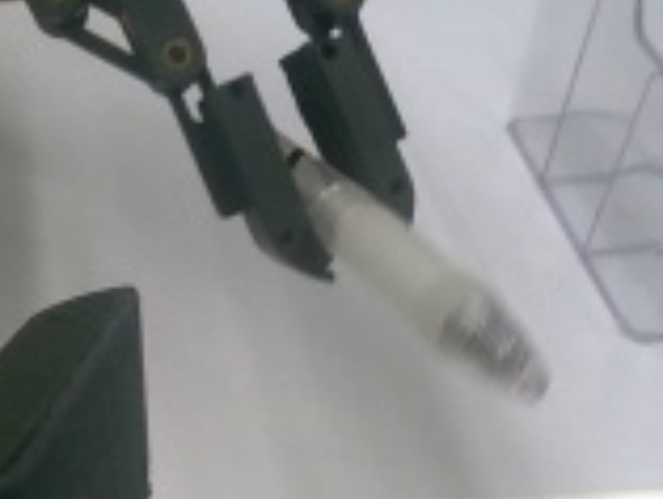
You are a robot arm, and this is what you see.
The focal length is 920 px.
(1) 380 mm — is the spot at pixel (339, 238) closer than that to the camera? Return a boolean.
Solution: True
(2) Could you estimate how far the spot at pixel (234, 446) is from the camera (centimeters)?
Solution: 26.8 cm.
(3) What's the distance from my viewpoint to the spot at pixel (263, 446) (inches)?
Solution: 10.6 in.
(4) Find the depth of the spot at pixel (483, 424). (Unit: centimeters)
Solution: 28.3 cm.
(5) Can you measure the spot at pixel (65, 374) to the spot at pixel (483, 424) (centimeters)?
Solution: 21.9 cm.
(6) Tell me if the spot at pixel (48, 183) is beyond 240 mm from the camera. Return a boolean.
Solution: True
